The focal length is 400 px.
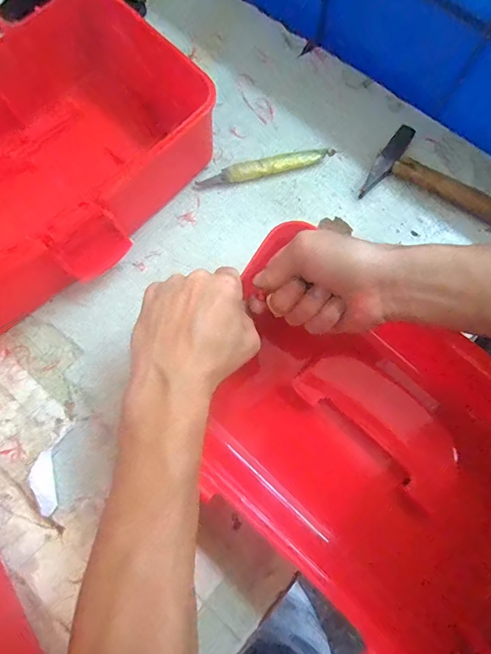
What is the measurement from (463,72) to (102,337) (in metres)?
0.45

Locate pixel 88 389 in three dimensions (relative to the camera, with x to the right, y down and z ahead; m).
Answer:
(-0.148, 0.059, 0.373)

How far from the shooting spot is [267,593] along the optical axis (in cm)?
33.7

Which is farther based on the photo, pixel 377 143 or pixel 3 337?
pixel 377 143

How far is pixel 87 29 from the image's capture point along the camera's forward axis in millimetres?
390

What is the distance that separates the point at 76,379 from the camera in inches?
14.76

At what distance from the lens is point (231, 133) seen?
17.27 inches

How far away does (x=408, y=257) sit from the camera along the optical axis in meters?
0.26

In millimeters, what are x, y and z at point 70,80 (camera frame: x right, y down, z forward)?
(-184, -258, 414)

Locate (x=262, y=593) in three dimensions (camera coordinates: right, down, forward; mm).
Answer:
(15, 227, 337)

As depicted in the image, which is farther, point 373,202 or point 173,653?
point 373,202

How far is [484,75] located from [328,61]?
0.17 meters

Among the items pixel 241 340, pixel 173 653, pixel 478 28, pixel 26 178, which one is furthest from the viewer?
pixel 26 178

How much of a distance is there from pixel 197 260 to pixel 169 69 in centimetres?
19.4

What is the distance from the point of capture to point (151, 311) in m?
0.29

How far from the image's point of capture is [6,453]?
0.36m

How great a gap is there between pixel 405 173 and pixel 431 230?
66mm

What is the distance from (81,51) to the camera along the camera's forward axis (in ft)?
1.31

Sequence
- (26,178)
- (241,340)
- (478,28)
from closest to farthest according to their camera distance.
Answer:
(241,340) → (478,28) → (26,178)

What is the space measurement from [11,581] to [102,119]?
1.460ft

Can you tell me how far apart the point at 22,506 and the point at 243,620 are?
213mm

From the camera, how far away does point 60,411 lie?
368 mm

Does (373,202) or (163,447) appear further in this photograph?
(373,202)
